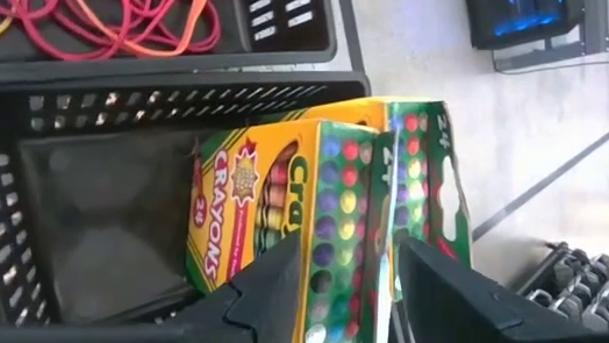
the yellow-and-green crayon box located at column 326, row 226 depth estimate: 10.7 cm
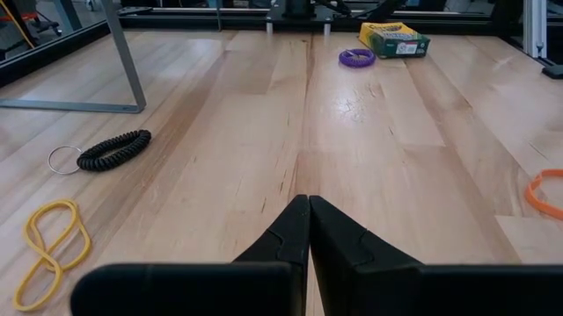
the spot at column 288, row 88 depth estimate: 34.9 cm
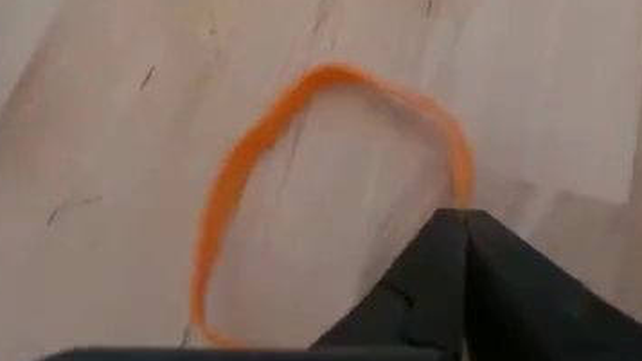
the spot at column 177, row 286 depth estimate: 11.9 cm
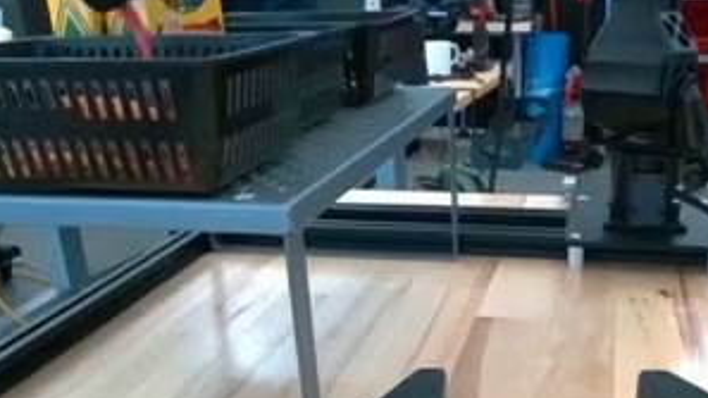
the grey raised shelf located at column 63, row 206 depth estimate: 32.5 cm
